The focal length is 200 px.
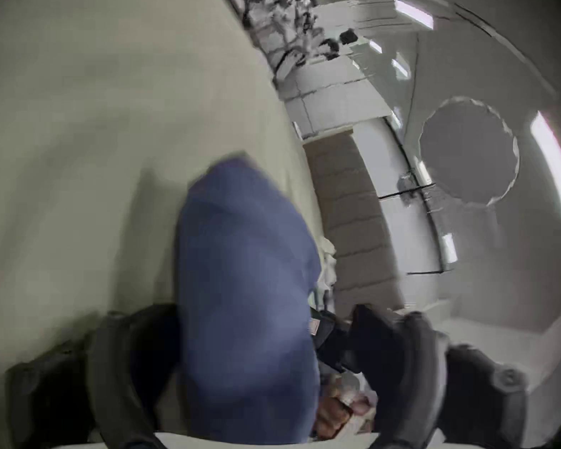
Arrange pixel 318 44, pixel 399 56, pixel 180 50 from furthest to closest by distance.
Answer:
pixel 399 56, pixel 318 44, pixel 180 50

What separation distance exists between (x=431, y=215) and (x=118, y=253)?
780.5 centimetres

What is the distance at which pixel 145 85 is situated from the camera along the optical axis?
9.0 centimetres

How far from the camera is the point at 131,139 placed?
80 millimetres

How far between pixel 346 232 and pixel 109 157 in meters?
1.041

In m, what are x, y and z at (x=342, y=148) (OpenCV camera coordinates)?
(0.404, -0.481, 1.197)

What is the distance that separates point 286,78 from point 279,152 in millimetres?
3894

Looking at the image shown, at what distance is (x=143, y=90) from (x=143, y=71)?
0.77 inches

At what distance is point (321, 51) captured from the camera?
174.4cm

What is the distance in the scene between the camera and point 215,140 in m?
0.172

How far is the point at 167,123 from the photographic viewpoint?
0.110m

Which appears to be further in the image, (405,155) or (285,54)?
(405,155)

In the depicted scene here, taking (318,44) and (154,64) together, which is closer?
(154,64)

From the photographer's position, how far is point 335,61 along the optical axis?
10.046 feet

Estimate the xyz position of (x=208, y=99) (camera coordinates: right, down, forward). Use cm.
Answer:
(-7.3, -13.0, 17.6)

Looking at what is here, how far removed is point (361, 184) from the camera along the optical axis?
1.074 m

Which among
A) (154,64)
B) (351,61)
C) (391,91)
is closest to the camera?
(154,64)

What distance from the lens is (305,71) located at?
3.205 metres

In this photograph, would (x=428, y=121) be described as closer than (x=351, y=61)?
Yes

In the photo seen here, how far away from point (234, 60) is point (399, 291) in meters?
1.075

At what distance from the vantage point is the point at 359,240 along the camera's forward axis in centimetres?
98.2

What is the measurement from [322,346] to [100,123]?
0.255 metres

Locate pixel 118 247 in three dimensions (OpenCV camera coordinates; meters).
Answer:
(-0.066, 0.010, 0.065)
